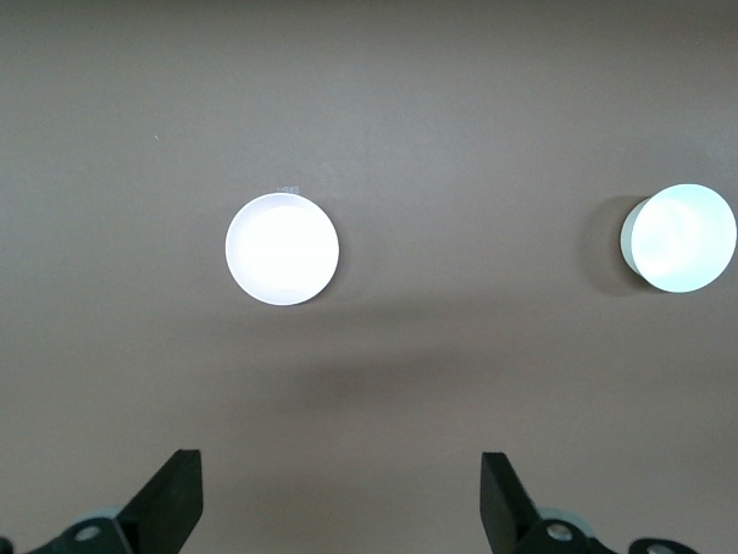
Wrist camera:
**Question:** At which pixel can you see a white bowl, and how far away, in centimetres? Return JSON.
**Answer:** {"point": [678, 239], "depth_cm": 54}

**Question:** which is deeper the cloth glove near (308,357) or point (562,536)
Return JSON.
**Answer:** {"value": null}

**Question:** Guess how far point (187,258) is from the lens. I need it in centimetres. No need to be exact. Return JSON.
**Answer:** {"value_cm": 54}

